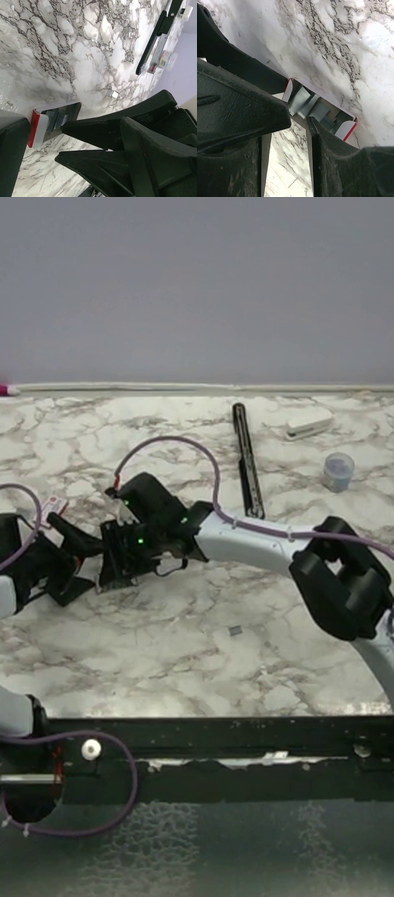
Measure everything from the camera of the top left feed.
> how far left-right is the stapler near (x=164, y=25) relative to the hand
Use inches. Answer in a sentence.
The TCP must translate sideways to align with the stapler near (x=164, y=25), by 7.8 inches to the right.
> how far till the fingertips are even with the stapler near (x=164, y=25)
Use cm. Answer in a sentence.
The forward distance from the fingertips along the tool axis to the stapler near (x=164, y=25) is 28.3 centimeters.
